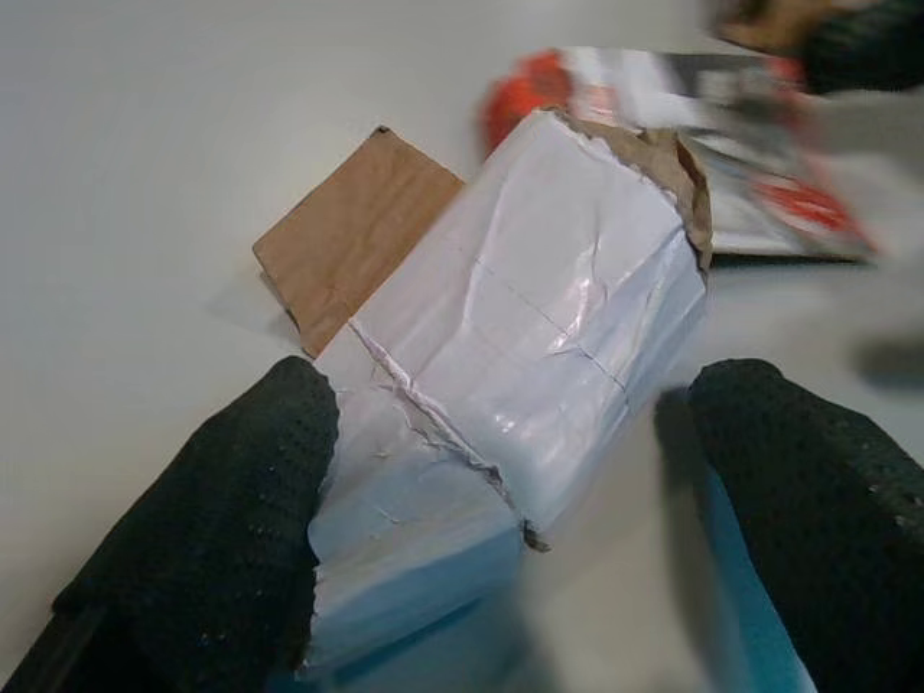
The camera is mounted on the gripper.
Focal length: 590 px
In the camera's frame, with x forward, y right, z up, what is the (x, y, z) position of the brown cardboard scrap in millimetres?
(123, -28, 21)
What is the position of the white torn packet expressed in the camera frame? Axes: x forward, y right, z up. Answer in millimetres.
(87, 3, -4)
